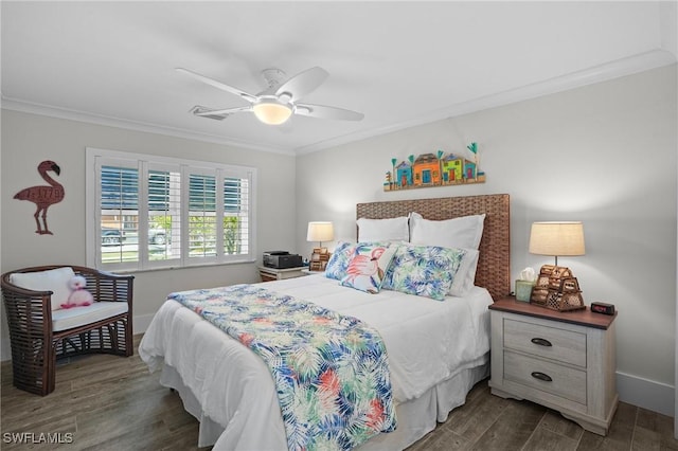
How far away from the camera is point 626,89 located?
2.46 m

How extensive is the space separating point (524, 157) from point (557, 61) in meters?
0.78

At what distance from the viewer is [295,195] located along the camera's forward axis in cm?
538

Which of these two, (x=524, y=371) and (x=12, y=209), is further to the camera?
(x=12, y=209)

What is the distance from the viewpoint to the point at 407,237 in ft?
11.3

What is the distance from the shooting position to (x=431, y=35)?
6.81 feet

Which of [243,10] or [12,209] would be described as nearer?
[243,10]

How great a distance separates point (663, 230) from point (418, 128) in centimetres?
220

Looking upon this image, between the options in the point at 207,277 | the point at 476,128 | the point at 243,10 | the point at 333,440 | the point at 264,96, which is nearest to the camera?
the point at 333,440

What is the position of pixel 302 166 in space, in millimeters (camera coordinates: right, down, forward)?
(-559, -899, 5238)

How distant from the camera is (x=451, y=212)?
10.9ft

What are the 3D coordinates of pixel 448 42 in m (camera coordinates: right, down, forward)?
(0.69, -1.15, 2.16)

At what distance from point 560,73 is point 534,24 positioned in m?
0.83

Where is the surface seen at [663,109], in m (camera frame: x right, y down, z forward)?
(2.20, -0.79, 2.32)

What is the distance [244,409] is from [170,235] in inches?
128

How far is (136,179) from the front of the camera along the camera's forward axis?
3.90 metres

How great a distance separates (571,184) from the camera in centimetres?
269

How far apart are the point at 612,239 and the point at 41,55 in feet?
13.8

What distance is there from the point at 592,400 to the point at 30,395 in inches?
155

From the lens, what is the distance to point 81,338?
338cm

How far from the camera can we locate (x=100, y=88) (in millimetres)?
2904

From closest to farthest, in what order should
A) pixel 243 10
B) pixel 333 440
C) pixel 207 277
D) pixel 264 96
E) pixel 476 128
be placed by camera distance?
pixel 333 440
pixel 243 10
pixel 264 96
pixel 476 128
pixel 207 277

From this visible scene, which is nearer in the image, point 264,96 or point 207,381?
point 207,381
